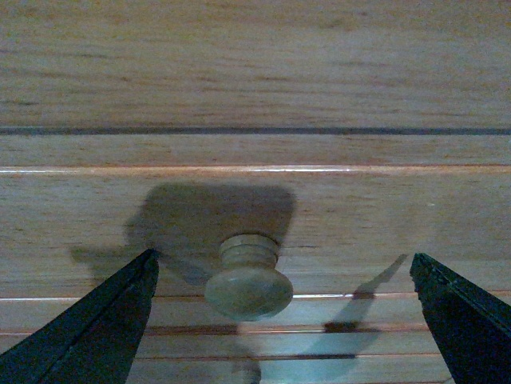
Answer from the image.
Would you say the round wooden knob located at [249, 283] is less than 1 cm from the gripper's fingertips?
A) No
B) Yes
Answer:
A
